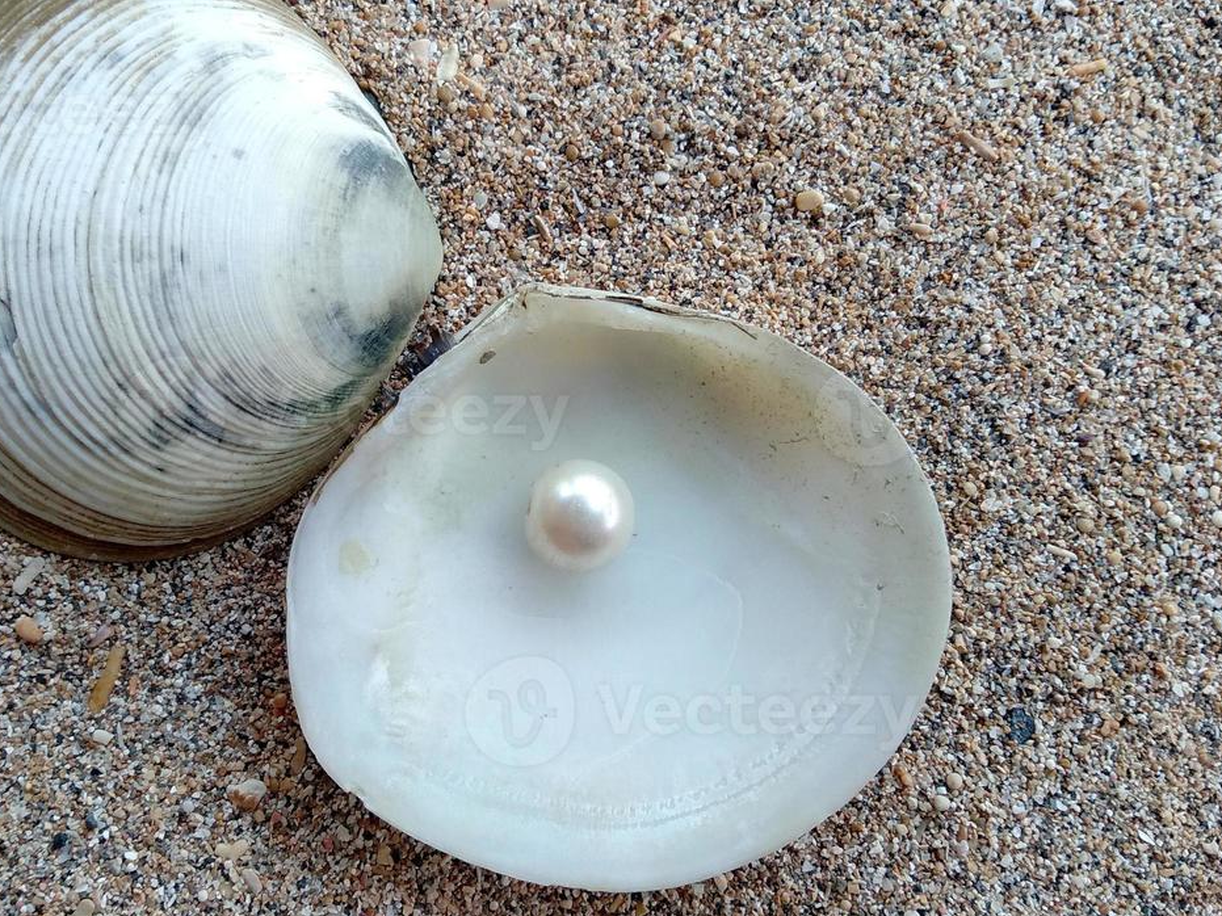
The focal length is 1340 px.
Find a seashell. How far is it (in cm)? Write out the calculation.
Pixel: (617, 596)
Endpoints: (293, 658), (941, 534)
Size in the image = √((941 − 293)² + (658 − 534)²) = 660 px
Actual size ≈ 5.1 cm
Distance from the camera = focal length × actual size ÷ size in the image = 1340 × 5.1 ÷ 660 = 10.4 cm
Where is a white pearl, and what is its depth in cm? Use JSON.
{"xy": [579, 515], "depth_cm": 10.1}
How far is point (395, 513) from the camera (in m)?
0.105
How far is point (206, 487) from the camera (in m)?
0.103
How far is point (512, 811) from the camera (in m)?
0.103
